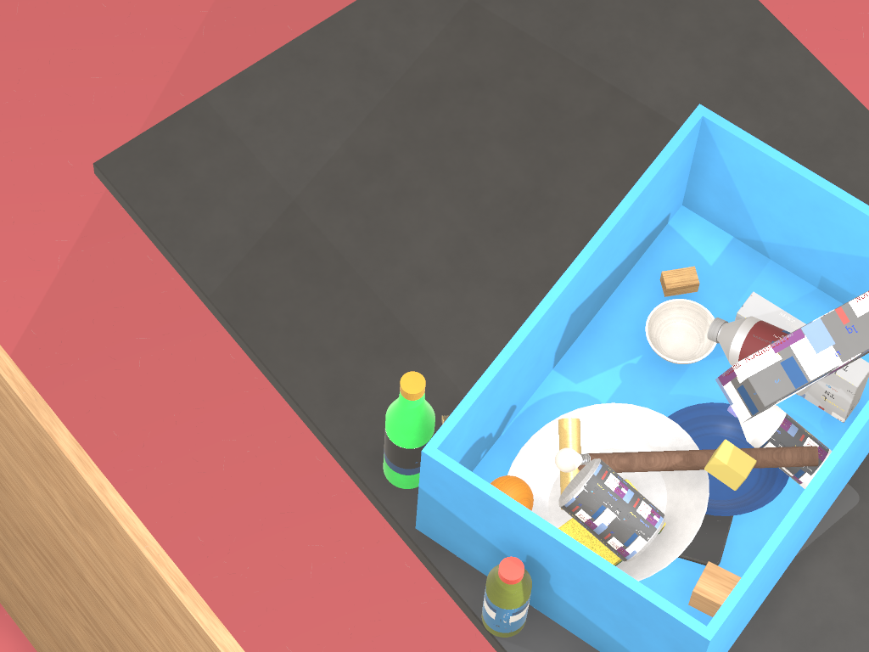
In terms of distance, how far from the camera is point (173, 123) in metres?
3.617

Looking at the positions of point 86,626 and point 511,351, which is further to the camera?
point 86,626

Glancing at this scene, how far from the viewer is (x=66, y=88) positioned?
14.401 ft

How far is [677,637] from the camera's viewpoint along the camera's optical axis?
10.194ft

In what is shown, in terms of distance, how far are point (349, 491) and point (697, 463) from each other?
900mm

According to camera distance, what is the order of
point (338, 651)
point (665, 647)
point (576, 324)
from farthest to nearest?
1. point (338, 651)
2. point (576, 324)
3. point (665, 647)

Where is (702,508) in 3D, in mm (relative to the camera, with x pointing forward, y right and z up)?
(3282, 324, -221)

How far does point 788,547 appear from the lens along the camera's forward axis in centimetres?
322.6

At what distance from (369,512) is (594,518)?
915mm

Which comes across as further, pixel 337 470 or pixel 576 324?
pixel 337 470

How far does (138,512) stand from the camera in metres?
4.038

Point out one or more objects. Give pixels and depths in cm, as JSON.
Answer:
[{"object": "block", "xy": [680, 281], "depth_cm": 350.4}, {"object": "bulb", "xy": [570, 459], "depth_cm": 326.2}]

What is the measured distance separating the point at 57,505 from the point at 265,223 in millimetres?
560

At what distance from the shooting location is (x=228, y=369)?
4158 millimetres

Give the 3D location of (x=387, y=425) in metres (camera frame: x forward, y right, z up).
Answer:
(3.262, -0.057, -0.120)

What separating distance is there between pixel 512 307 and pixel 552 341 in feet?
0.490

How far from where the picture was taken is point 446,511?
3.248 metres

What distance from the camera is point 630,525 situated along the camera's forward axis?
3.182 metres
